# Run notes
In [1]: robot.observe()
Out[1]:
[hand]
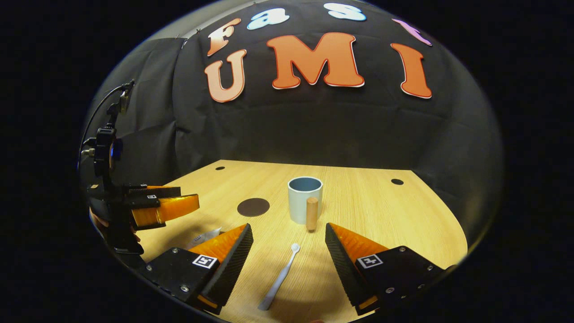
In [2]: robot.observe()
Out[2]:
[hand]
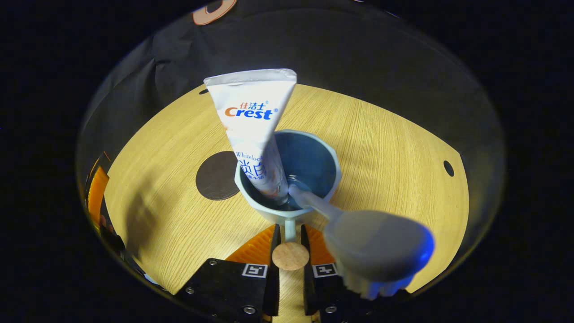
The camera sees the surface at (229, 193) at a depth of 20 cm.
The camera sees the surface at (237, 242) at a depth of 16 cm.
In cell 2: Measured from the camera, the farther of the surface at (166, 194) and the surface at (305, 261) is the surface at (166, 194).
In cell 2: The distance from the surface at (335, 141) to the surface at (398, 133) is 19 cm.
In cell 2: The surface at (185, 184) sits 21 cm from the camera.
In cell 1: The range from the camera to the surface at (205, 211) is 36 cm.
